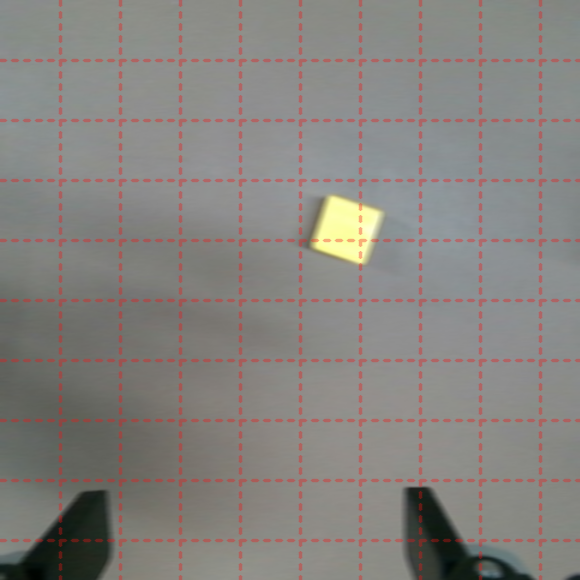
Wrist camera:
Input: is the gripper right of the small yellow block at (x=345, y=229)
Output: no
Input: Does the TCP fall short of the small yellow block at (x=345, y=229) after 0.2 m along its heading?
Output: yes
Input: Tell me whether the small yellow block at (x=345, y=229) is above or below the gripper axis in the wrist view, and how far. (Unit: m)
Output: up: 0.10
